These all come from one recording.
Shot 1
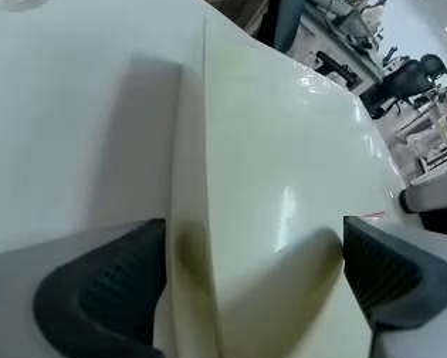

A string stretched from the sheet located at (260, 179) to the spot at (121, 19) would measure 22.1 cm.
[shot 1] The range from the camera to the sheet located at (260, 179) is 10.2 cm.
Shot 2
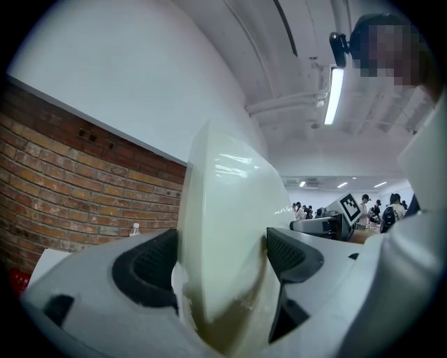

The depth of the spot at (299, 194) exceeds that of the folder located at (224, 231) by 508.3 cm.
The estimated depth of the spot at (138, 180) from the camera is 54.3 cm.
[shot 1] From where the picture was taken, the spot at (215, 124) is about 10.3 cm away.
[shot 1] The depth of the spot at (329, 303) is 9.4 cm.
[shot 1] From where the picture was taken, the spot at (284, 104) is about 12.3 cm away.
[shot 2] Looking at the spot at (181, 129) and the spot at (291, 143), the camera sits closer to the spot at (181, 129).
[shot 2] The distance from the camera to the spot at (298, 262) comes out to 4.1 cm.
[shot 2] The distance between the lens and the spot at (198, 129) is 77.1 cm.
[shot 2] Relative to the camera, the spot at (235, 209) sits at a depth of 7.9 cm.
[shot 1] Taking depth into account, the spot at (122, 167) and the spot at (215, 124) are 7.2 cm apart.
